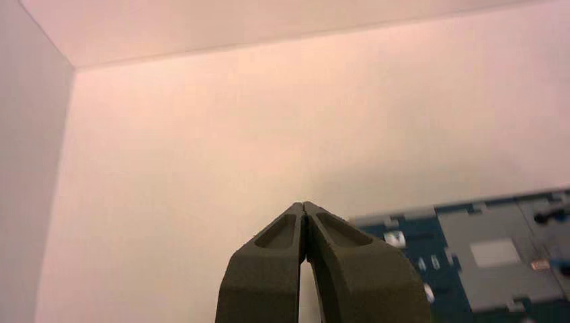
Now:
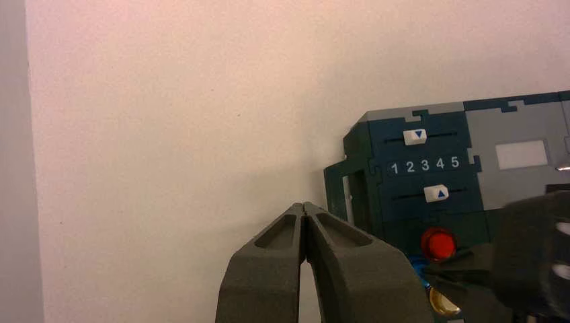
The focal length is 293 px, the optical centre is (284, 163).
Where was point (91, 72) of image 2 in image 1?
[108, 184]
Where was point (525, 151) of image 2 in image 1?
[498, 250]
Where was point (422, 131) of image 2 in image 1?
[400, 234]
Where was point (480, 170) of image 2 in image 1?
[460, 270]
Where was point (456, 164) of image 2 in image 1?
[437, 265]
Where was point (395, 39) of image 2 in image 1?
[372, 152]
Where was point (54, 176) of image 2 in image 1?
[55, 283]
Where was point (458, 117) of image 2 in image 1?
[430, 219]
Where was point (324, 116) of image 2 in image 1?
hidden
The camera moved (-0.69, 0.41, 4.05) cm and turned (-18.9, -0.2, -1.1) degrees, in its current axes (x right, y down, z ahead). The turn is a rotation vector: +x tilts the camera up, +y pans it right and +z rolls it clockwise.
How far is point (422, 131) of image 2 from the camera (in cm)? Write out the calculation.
Match in image 1: (400, 234)
Lens distortion: small
Corrected for the turn = (400, 234) rotated by (18.9, 0.2, 1.1) degrees = (398, 138)
Disparity in x = 398 - 422 = -24 px
Pixels from centre = 398 - 284 = 114 px
Depth = (focal length × move right - pixels from centre × move ahead) / disparity = (293 × (-0.69) - 114 × 4.05) / (-24) = (-202.17 - 461.7) / (-24) = -663.87 / (-24) = 27.7 cm
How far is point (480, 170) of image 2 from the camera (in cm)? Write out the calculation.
Match in image 1: (460, 270)
Lens distortion: small
Corrected for the turn = (460, 270) rotated by (18.9, 0.2, 1.1) degrees = (449, 172)
Disparity in x = 449 - 480 = -31 px
Pixels from centre = 449 - 284 = 165 px
Depth = (focal length × move right - pixels from centre × move ahead) / disparity = (293 × (-0.69) - 165 × 4.05) / (-31) = (-202.17 - 668.25) / (-31) = -870.42 / (-31) = 28.1 cm
